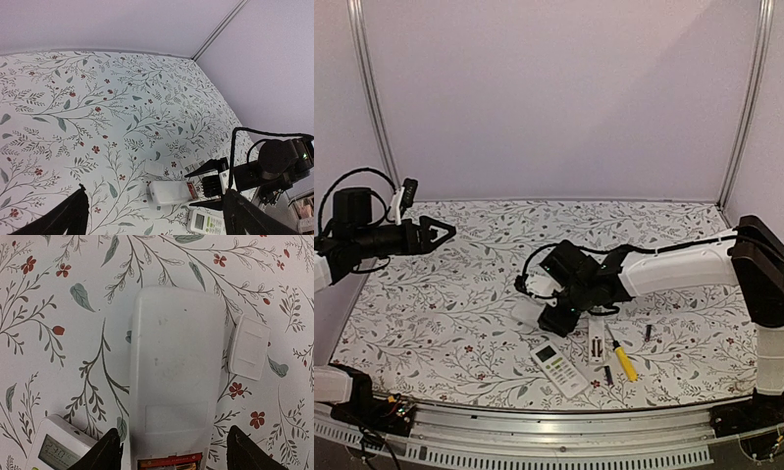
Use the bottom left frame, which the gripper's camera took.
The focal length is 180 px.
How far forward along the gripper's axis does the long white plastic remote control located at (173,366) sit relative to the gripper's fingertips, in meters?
About 0.021 m

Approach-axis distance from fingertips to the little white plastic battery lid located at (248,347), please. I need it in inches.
About 2.5 in

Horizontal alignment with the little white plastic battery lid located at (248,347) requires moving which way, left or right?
Right

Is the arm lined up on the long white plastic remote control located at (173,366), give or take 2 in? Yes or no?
Yes

